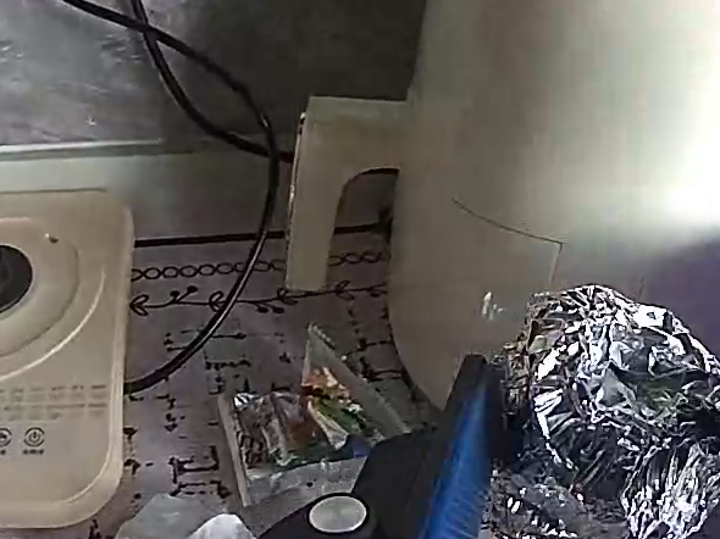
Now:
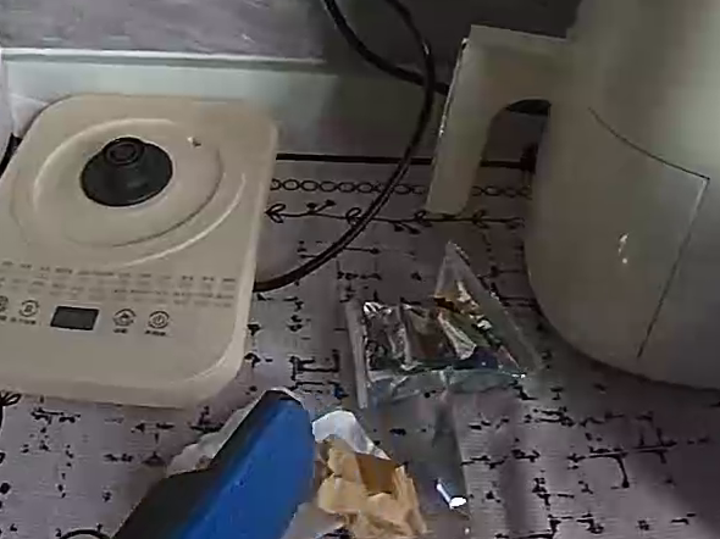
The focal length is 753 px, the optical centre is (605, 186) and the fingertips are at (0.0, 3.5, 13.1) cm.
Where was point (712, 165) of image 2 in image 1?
[563, 228]
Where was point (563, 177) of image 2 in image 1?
[418, 246]
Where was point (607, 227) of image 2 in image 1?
[464, 298]
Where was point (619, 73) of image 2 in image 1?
[461, 141]
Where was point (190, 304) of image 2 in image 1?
[64, 416]
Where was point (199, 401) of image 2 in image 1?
[86, 516]
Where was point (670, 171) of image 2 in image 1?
[521, 239]
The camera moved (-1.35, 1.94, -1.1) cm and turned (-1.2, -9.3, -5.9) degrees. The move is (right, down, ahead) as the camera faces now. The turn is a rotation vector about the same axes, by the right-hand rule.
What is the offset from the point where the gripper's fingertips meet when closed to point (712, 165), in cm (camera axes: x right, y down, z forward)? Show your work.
Same point in image 1: (563, 228)
Lens distortion: small
With the camera's turn undone = (563, 228) rotated by (1.2, 9.3, 5.9) degrees = (682, 214)
Parallax in y = 214 - 165 = 49 px
Pixels from centre = 214 - 186 = 28 px
Depth = (focal length * move down - pixels from centre * move ahead) / parallax = (753 * 1.94 - 28 * (-1.1)) / 49 = (1460.82 - (-30.8)) / 49 = 1491.62 / 49 = 30.4 cm
Right of the camera = (x - centre x) * depth / focal length = (712 - 605) * 30.4 / 753 = 4.3 cm
Down from the camera = (y - centre y) * depth / focal length = (165 - 186) * 30.4 / 753 = -0.8 cm
Offset = (right, down, depth) - fingertips = (4.3, -0.8, 30.4) - (0.0, 3.5, 13.1) = (4.3, -4.3, 17.3) cm
Would the fingertips close on that exact spot? no
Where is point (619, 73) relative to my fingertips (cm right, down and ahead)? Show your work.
Same point in image 1: (461, 141)
Lens distortion: small
With the camera's turn undone = (461, 141) rotated by (1.2, 9.3, 5.9) degrees = (591, 118)
Parallax in y = 118 - 73 = 45 px
Pixels from centre = 118 - 186 = -68 px
Depth = (focal length * move down - pixels from centre * move ahead) / parallax = (753 * 1.94 - (-68) * (-1.1)) / 45 = (1460.82 - 74.8) / 45 = 1386.02 / 45 = 30.8 cm
Right of the camera = (x - centre x) * depth / focal length = (619 - 605) * 30.8 / 753 = 0.6 cm
Down from the camera = (y - centre y) * depth / focal length = (73 - 186) * 30.8 / 753 = -4.6 cm
Offset = (right, down, depth) - fingertips = (0.6, -4.6, 30.8) - (0.0, 3.5, 13.1) = (0.6, -8.1, 17.7) cm
Would the fingertips close on that exact spot? no
